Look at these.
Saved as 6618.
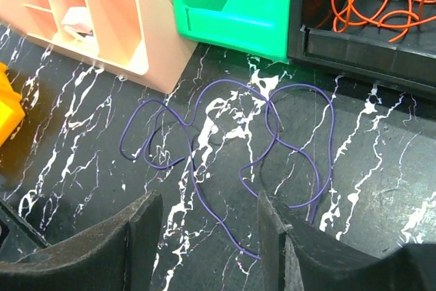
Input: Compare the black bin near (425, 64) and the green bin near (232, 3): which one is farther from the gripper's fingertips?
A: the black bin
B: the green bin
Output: B: the green bin
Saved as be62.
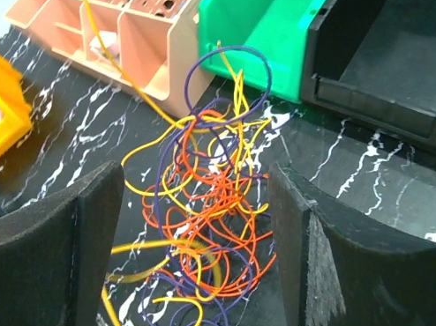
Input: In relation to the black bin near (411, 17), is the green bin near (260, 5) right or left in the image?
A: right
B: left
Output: B: left
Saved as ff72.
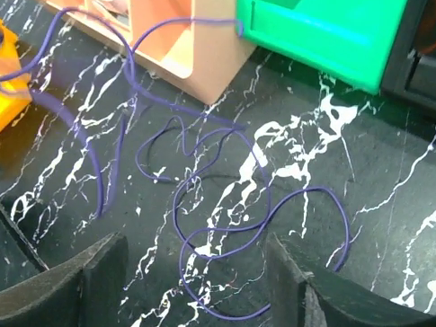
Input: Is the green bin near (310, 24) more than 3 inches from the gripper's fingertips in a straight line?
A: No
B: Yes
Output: B: Yes
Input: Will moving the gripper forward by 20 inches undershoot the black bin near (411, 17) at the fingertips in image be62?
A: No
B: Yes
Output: A: No
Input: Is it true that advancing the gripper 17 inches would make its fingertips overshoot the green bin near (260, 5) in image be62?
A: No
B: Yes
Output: B: Yes
